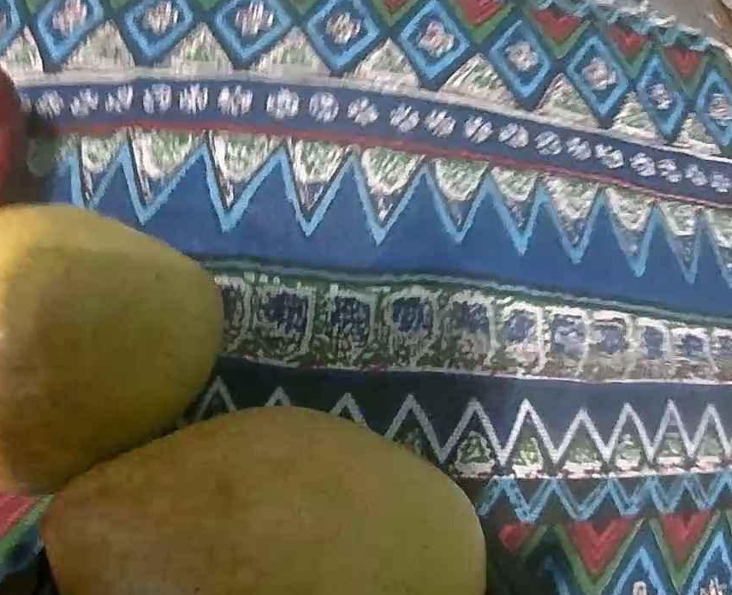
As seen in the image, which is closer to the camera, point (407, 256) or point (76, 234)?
point (76, 234)

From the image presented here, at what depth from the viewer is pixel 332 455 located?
0.087m

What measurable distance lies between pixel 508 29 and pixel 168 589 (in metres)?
0.227

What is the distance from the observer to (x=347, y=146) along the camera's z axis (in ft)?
0.576

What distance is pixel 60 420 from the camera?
84mm

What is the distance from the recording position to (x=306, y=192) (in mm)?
168

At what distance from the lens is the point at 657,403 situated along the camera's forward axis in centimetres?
15.5

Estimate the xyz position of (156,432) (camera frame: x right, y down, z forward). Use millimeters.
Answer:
(-44, 28, 102)

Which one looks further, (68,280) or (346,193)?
(346,193)

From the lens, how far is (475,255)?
0.168 m

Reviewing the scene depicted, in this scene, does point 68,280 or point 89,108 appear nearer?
point 68,280

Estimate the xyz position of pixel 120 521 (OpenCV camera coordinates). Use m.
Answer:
(-0.040, 0.036, 0.074)

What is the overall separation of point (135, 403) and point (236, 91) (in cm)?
12.5

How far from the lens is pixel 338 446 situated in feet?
0.294

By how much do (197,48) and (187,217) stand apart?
0.073 meters

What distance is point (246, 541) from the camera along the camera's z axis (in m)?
0.073

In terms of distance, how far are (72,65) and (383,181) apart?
4.92 inches

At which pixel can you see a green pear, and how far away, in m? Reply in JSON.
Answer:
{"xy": [268, 568], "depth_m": 0.072}
